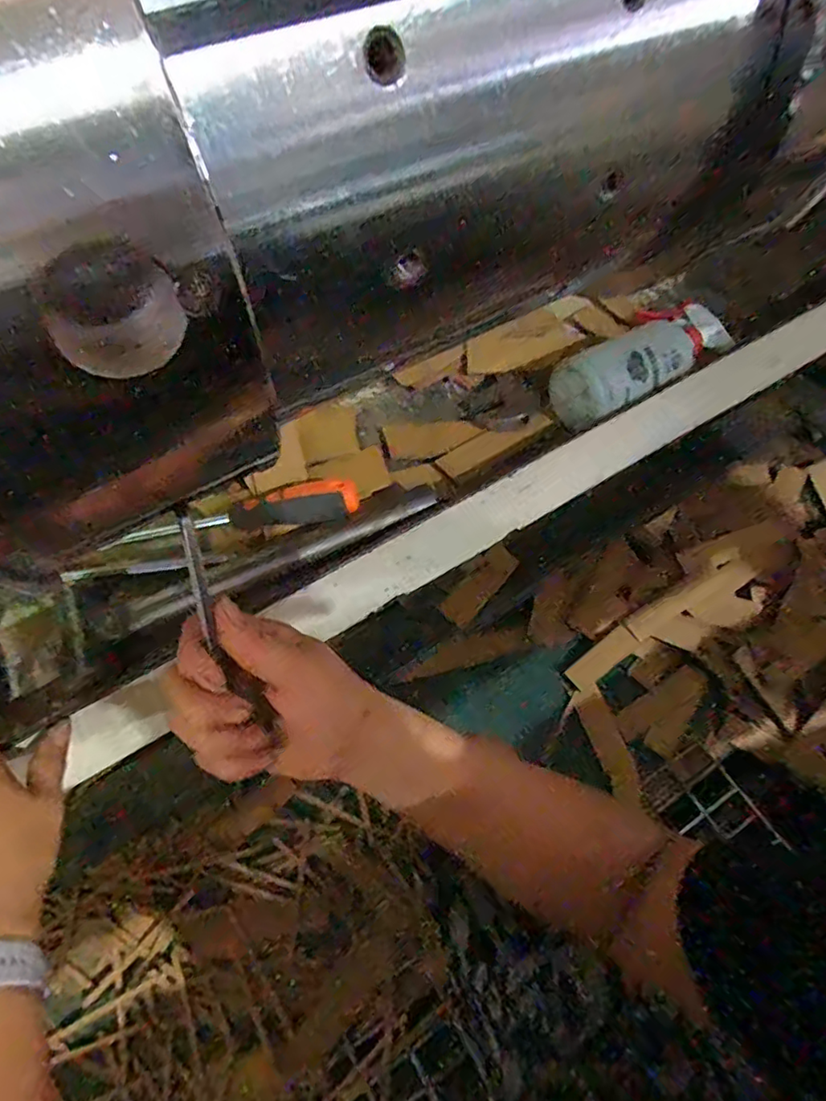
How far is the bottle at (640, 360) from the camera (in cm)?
58.9
